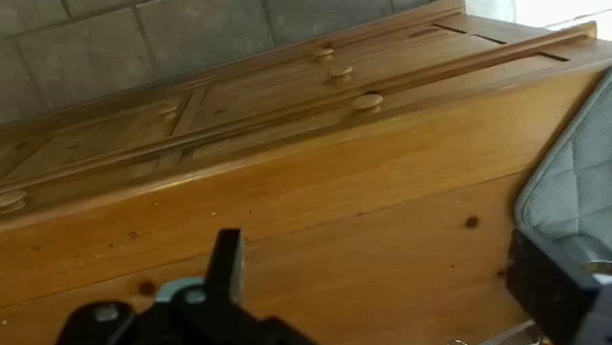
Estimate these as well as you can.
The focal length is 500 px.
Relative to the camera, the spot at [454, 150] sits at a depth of 48.0 centimetres.
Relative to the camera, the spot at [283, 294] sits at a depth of 52.7 centimetres.
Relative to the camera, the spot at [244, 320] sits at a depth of 10.0 centimetres.
